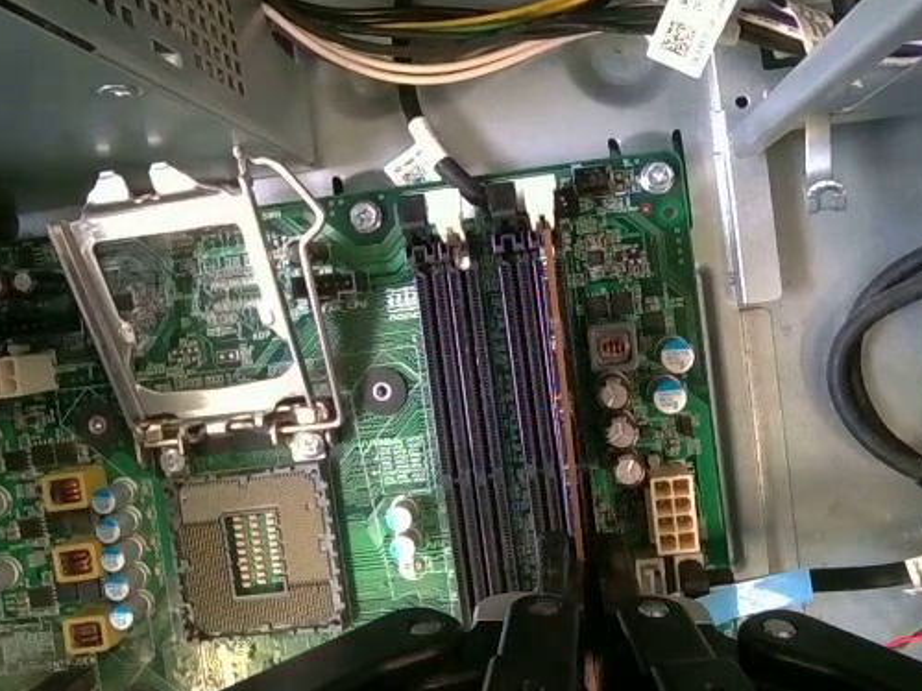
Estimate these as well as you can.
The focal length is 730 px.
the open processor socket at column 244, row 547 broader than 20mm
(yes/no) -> Yes.
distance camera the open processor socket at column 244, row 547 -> Seen from the camera, the open processor socket at column 244, row 547 lies at a depth of 186mm.
